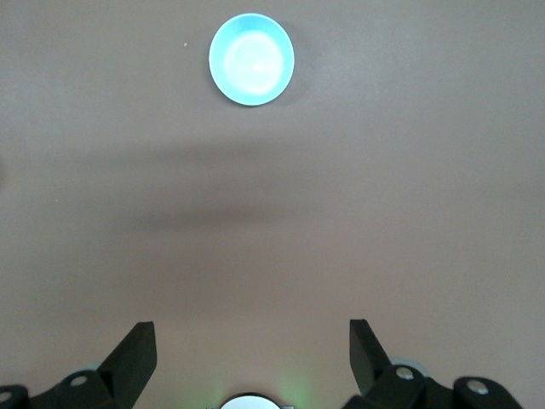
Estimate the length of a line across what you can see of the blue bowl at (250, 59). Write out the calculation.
Real span ≈ 12.3 cm
Edge pixels: (209, 59), (294, 59)
Span in the image = 294 - 209 = 85 px
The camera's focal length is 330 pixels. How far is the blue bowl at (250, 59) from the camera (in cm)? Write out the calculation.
Distance = focal length * real span / span in the image = 330 * 12.3 / 85 = 47.8 cm
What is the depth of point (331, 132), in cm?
53.2
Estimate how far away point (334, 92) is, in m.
0.515
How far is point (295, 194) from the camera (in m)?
0.562
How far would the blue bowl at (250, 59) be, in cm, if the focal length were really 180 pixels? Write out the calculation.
Distance = focal length * real span / span in the image = 180 * 12.3 / 85 = 26.0 cm
